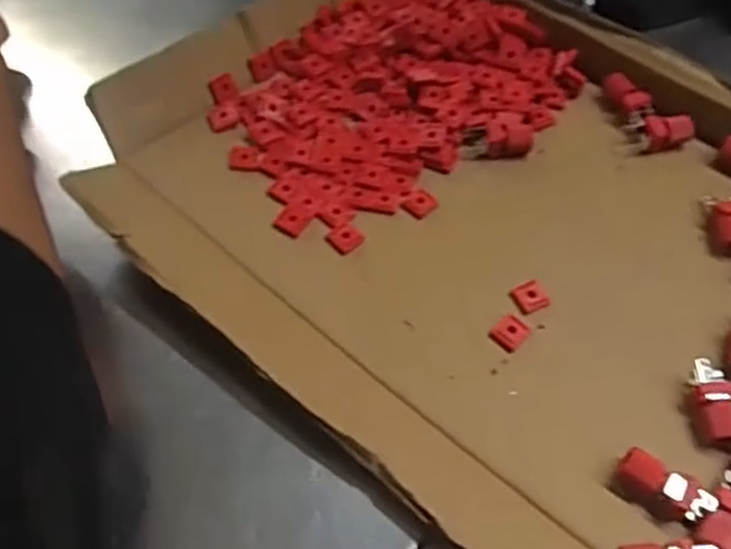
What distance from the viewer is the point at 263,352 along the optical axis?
296 mm

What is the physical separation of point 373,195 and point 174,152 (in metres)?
0.097

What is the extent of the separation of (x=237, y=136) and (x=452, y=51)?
5.07 inches

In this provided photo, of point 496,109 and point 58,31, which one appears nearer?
point 496,109

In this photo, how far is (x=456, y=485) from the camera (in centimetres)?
27.7

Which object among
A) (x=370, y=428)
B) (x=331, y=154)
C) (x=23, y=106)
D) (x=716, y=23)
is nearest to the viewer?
(x=370, y=428)

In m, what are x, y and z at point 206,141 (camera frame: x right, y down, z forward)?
(-0.078, -0.065, 0.364)

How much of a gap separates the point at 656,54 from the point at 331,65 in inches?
6.68

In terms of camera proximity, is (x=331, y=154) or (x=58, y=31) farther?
(x=58, y=31)

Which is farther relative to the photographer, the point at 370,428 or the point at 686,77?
the point at 686,77

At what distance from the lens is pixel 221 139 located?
0.366 m

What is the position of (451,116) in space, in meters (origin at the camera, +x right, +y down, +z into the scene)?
(0.043, -0.079, 0.373)

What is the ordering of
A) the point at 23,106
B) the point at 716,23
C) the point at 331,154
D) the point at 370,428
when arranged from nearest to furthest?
1. the point at 370,428
2. the point at 331,154
3. the point at 23,106
4. the point at 716,23

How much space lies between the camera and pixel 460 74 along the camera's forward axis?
0.395m

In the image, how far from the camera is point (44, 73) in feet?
1.388

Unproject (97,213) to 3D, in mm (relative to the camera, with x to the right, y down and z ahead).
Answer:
(-115, -26, 319)

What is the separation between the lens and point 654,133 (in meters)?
0.371

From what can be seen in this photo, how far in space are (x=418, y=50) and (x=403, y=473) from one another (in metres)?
0.235

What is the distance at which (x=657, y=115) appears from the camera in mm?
381

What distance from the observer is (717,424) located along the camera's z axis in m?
0.291

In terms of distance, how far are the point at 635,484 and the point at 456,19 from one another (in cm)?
26.1

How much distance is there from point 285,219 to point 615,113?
185 millimetres

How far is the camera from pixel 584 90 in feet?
1.309
